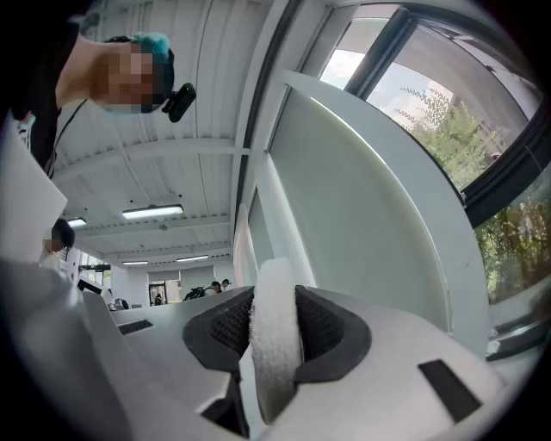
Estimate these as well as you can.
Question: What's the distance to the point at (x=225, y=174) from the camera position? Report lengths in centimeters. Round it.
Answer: Approx. 210 cm

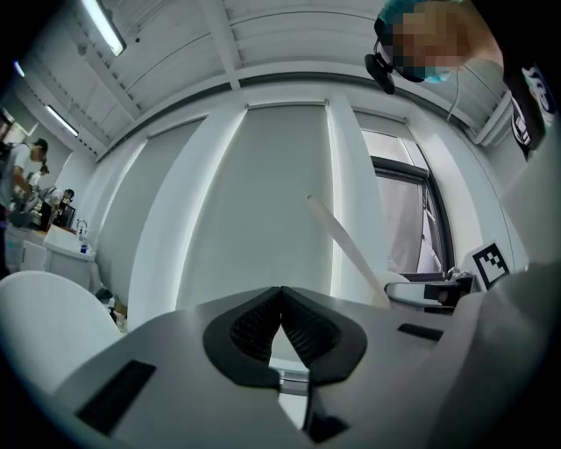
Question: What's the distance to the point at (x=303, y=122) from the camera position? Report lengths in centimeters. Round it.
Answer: Approx. 98 cm

